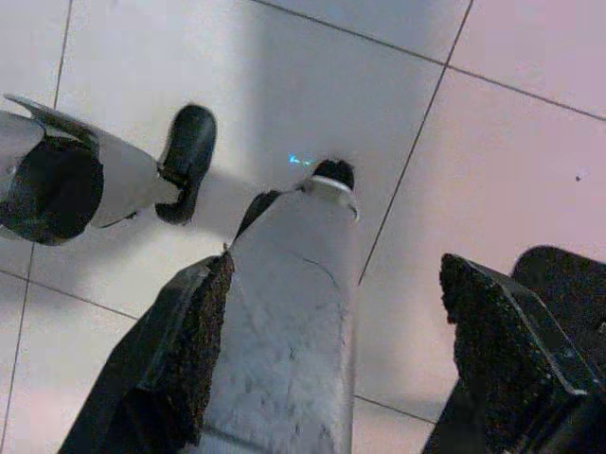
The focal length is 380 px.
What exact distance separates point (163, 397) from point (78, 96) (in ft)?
2.203

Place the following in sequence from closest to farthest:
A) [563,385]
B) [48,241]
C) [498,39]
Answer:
[563,385], [48,241], [498,39]

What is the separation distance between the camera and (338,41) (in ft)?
1.799

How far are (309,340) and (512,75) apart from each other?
0.568 meters

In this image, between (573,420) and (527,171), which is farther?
(527,171)

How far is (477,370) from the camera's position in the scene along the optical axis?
0.294 ft

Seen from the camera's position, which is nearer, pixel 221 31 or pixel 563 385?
pixel 563 385

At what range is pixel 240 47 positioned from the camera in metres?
0.562

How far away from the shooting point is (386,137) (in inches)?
22.47

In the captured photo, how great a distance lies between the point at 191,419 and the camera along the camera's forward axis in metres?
0.078

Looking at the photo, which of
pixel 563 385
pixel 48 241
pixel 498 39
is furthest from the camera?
pixel 498 39

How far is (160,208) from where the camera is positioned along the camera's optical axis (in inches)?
24.38

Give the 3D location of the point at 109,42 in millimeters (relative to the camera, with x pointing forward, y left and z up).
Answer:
(577, 293, 273)

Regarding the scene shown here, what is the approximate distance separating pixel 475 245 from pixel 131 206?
49.1cm

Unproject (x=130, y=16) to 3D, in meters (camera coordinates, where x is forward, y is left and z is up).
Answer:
(0.567, 0.257, 0.306)

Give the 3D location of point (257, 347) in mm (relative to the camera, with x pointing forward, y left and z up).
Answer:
(111, 13, -36)

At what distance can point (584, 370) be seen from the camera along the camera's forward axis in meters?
0.068

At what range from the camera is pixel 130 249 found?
2.138 feet

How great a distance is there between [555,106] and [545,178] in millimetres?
102

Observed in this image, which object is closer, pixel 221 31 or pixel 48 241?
pixel 48 241

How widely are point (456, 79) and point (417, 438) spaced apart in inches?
23.42

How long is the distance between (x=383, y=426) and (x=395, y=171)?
44.3cm

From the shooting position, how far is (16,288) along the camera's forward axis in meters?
0.716
